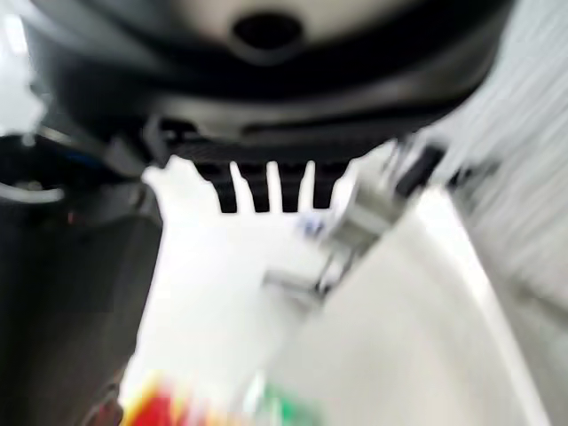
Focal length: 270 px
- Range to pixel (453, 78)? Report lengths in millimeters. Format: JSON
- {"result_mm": 52}
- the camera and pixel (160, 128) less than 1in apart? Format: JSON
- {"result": false}
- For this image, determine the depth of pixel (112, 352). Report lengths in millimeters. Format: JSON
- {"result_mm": 74}
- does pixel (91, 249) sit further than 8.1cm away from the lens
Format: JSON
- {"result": false}
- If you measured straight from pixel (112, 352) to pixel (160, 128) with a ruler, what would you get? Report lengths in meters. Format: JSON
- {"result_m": 0.062}
